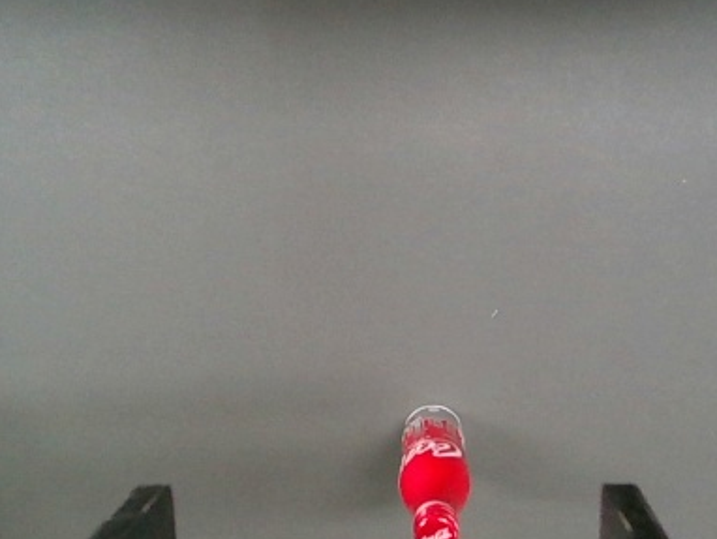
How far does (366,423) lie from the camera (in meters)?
0.64

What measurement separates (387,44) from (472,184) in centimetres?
13.5

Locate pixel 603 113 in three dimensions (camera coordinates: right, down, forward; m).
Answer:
(0.201, -0.128, 0.594)

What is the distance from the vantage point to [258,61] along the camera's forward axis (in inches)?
24.21

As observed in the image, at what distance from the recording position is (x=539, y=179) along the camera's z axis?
606mm

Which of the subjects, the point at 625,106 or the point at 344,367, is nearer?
the point at 625,106

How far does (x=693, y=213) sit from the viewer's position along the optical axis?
596 millimetres

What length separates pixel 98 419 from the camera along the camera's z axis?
669mm

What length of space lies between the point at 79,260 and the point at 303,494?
274mm

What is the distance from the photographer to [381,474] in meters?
0.65

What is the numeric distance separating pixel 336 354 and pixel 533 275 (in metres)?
0.18

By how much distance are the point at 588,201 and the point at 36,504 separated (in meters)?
0.54

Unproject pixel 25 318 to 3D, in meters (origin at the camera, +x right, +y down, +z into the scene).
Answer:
(-0.278, 0.040, 0.661)

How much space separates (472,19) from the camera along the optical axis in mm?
596

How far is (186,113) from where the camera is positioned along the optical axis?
24.65 inches

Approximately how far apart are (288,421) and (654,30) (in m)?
0.45

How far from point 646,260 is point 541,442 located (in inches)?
7.08

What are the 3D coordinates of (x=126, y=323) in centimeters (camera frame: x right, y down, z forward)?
(-19.4, 4.5, 65.3)

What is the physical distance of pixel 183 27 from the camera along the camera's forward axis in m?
0.62
